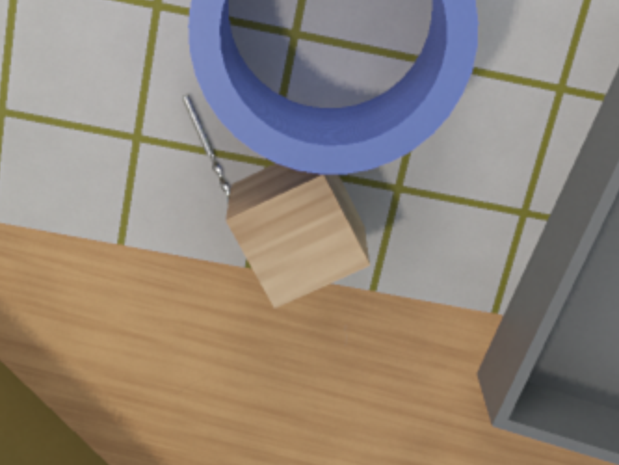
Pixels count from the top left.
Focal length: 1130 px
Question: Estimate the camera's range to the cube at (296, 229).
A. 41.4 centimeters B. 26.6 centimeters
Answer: A

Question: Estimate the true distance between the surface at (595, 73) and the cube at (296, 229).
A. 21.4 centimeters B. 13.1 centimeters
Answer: B

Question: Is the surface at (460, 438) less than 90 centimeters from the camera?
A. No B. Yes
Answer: B

